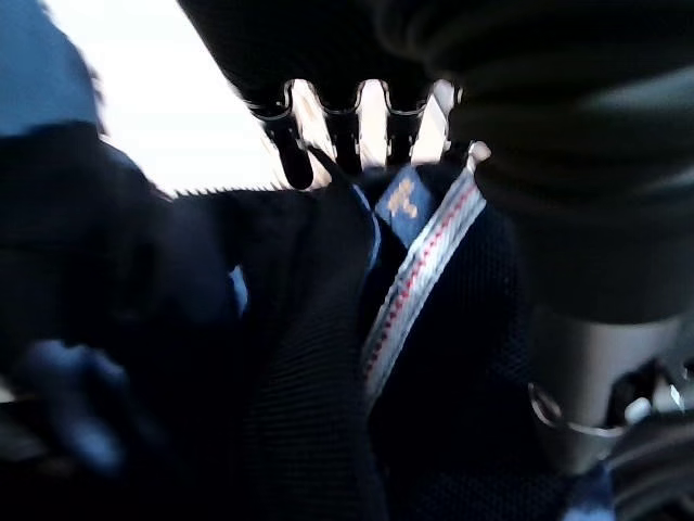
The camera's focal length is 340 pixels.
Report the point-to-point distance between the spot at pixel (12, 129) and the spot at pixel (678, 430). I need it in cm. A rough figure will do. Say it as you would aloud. Twenty-seven centimetres.
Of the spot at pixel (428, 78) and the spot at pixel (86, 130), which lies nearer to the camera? The spot at pixel (428, 78).
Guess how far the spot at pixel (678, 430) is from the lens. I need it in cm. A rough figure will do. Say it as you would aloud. Thirteen centimetres.
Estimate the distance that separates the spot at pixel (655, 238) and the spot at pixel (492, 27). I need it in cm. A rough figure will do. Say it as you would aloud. Four centimetres.
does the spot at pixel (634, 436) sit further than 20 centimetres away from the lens Nope.
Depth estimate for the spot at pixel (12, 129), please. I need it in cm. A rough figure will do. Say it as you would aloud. Thirteen centimetres.
